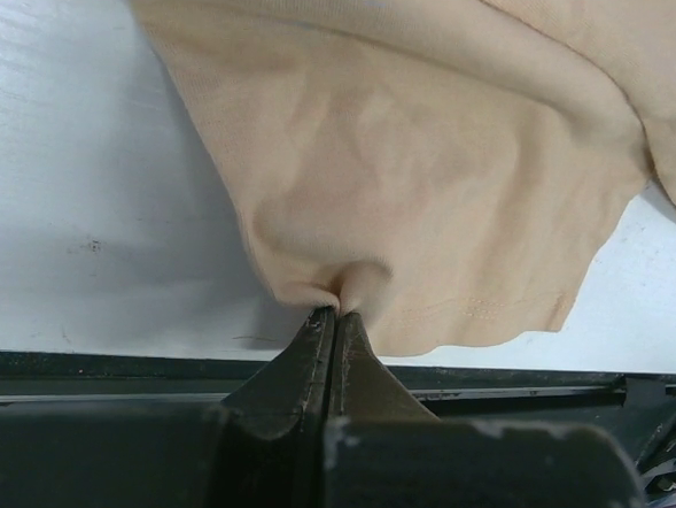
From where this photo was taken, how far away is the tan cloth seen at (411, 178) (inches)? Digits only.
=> 6.3
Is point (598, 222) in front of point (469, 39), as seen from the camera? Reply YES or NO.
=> NO
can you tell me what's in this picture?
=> a dark gripper is pinching the edge of a tan piece of fabric lying on a white surface.
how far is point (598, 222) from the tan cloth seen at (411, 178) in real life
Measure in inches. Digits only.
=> 4.1
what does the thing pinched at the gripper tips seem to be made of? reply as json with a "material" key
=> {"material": "fabric"}
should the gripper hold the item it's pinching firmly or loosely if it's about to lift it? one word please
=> firmly
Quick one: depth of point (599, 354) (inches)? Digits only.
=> 11.0
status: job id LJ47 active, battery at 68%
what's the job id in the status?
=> it's LJ47
